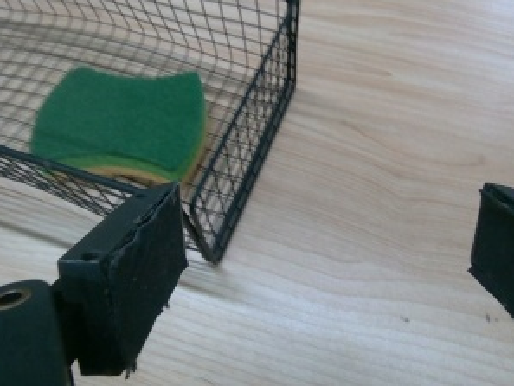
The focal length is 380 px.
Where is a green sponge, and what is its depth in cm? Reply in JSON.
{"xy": [125, 122], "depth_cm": 22.4}
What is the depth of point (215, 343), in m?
0.190
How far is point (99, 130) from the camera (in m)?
0.221
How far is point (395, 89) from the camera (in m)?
0.280
